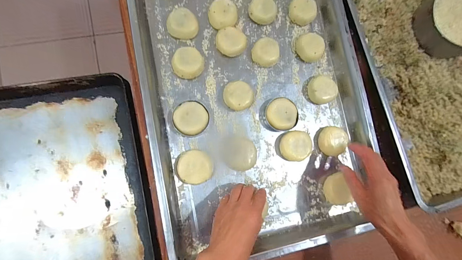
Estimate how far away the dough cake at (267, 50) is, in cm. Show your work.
Edges: (265, 37), (265, 67)
Actual span ≈ 5.9 cm
Apparent span = 67 - 37 = 30 px
Focal length ≈ 230 px
Depth = focal length * actual span / apparent span = 230 * 5.9 / 30 = 45.2 cm
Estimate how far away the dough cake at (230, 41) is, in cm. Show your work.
Edges: (215, 41), (246, 41)
Actual span ≈ 5.9 cm
Apparent span = 246 - 215 = 31 px
Depth = focal length * actual span / apparent span = 230 * 5.9 / 31 = 43.8 cm
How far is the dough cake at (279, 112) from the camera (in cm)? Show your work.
Edges: (281, 97), (281, 130)
Actual span ≈ 6.3 cm
Apparent span = 130 - 97 = 33 px
Depth = focal length * actual span / apparent span = 230 * 6.3 / 33 = 43.9 cm
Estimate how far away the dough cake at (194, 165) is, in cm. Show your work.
Edges: (174, 166), (213, 167)
Actual span ≈ 6.9 cm
Apparent span = sqrt((213 - 174)^2 + (167 - 166)^2) = 39 px
Depth = focal length * actual span / apparent span = 230 * 6.9 / 39 = 40.7 cm
